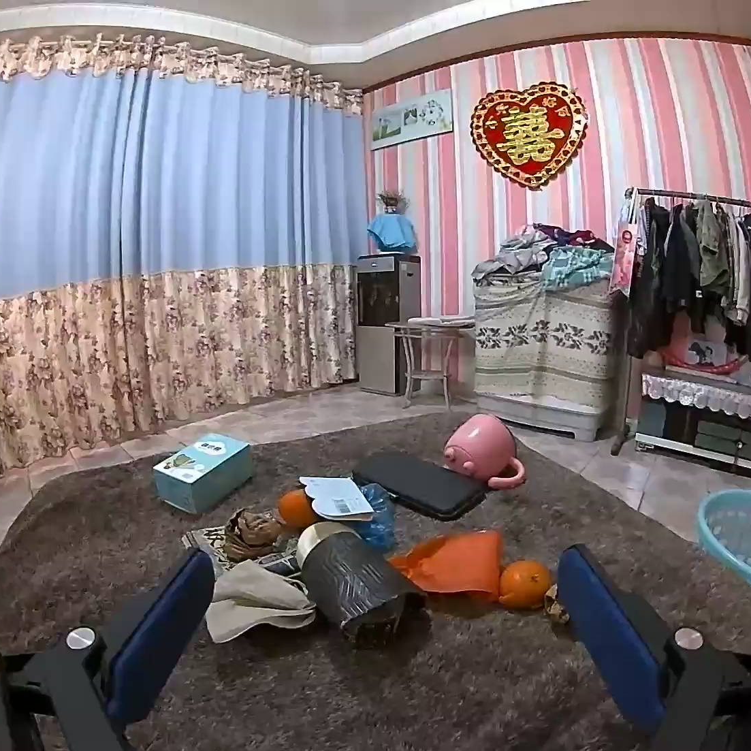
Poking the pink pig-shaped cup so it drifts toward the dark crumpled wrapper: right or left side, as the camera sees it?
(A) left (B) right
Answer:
(B)
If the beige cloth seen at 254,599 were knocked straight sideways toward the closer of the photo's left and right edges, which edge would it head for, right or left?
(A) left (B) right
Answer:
(A)
